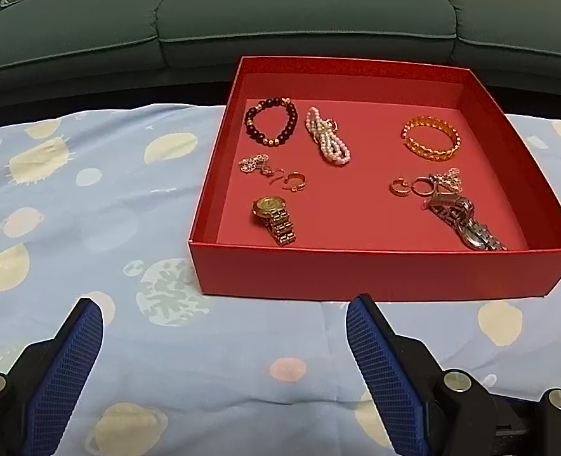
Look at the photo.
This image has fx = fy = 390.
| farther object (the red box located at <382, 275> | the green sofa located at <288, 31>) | the green sofa |
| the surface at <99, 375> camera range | 19 cm |
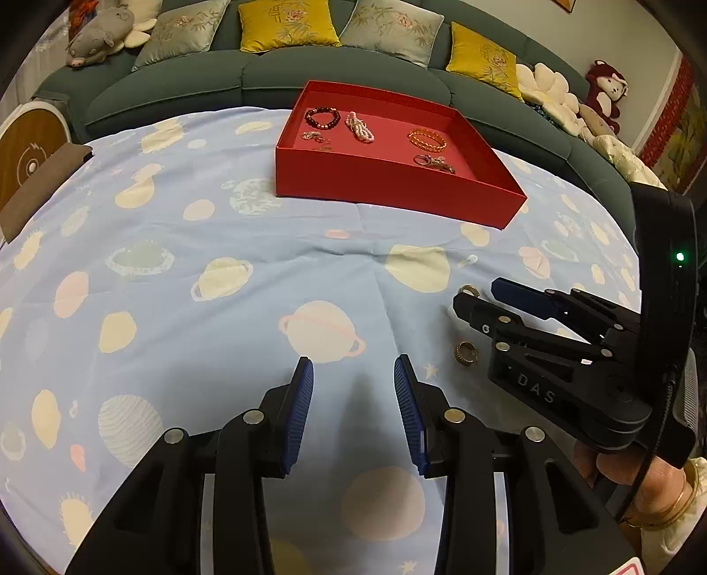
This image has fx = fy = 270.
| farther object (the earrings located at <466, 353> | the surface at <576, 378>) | the earrings located at <466, 353> |
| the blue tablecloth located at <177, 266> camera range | 17 cm |
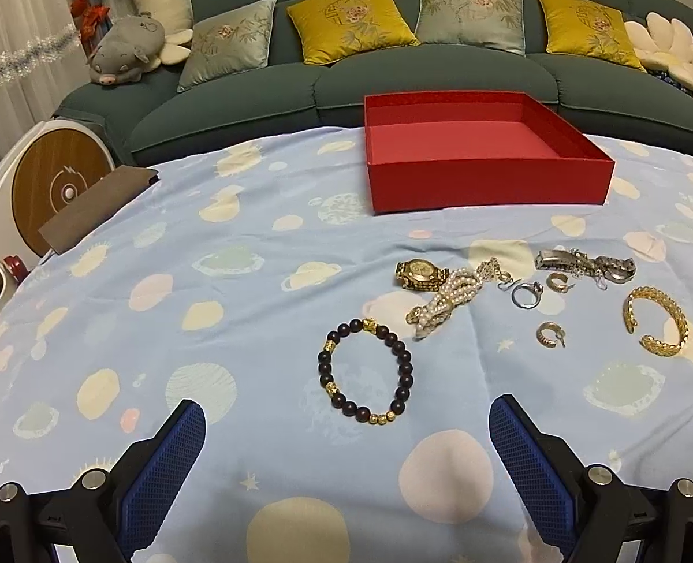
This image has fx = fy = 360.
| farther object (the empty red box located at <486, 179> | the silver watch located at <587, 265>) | the empty red box |
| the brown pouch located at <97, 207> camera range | 45 cm |
